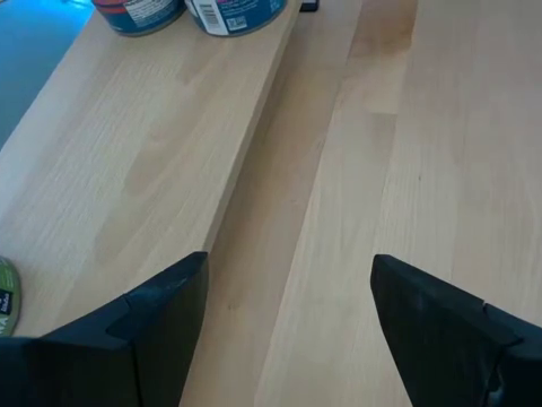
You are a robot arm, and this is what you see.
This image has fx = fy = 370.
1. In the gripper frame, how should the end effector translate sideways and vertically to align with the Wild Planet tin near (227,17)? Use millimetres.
The gripper should go 31 mm to the left and 94 mm up.
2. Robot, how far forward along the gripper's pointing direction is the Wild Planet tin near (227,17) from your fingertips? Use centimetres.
Estimated 18.6 cm.
